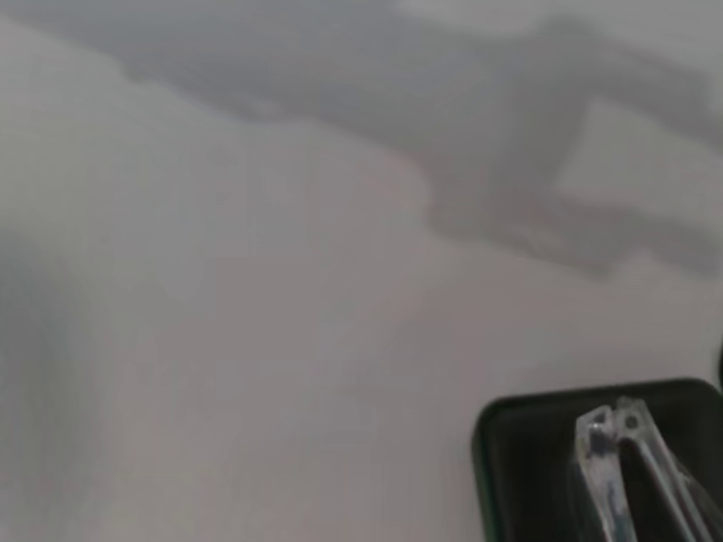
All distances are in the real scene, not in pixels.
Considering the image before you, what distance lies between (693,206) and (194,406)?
0.513 ft

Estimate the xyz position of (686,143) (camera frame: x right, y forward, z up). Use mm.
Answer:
(102, 300, 40)

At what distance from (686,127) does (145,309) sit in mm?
174

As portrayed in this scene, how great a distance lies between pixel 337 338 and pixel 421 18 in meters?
0.122

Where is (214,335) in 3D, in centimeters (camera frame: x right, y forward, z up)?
(-4.0, 27.0, -1.7)

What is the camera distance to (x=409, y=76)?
0.315m

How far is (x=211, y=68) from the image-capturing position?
1.036 feet

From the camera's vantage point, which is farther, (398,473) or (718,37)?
(718,37)

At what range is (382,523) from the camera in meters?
0.246

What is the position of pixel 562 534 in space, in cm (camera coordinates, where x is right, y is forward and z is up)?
(4.8, 23.3, -6.3)

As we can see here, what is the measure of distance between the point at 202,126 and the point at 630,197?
13.3 cm

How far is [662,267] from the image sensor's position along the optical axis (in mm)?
280

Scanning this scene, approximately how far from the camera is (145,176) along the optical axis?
0.967 ft

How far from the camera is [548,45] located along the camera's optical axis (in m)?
0.321

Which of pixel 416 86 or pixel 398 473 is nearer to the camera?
pixel 398 473

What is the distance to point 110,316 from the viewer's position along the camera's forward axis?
0.272 metres

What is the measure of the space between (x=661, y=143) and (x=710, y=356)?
0.239ft

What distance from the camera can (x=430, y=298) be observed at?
276mm

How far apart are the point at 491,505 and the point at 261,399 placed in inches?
2.62

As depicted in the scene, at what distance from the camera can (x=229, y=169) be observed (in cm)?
29.6
